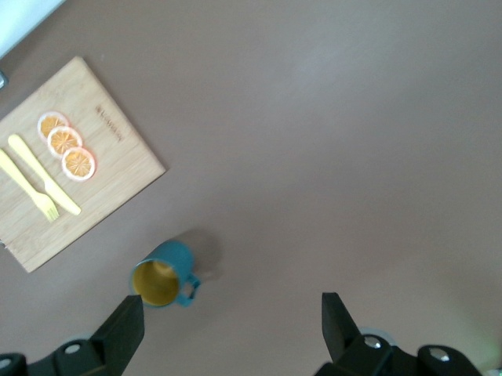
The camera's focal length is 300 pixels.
Q: For the cup, what's the left/right correction for the gripper?
[A] right by 153 millimeters
[B] left by 153 millimeters
A: [B] left by 153 millimeters
Q: Tell me how much farther the gripper must advance to line up with the cup.
[A] 258 millimeters
[B] 365 millimeters
[C] 515 millimeters
[D] 727 millimeters
A: [B] 365 millimeters
